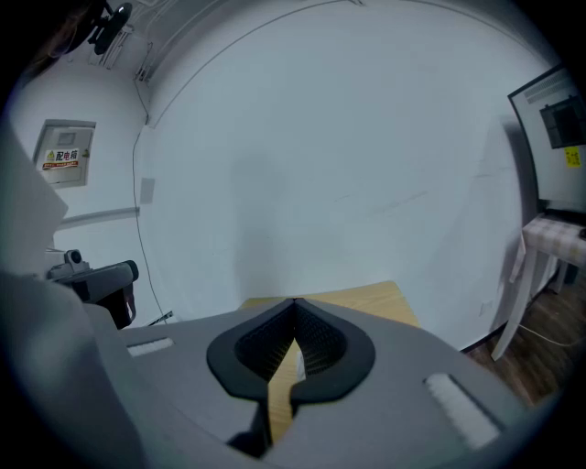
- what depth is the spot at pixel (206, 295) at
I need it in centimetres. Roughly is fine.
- 69 cm
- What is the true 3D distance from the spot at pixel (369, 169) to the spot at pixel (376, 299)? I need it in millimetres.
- 368 mm
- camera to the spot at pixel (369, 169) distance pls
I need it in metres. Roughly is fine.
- 0.35 m
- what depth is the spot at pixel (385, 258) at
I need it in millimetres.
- 374 mm
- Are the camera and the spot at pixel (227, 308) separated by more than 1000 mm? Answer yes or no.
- no
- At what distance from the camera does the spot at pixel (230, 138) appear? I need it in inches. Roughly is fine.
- 18 in
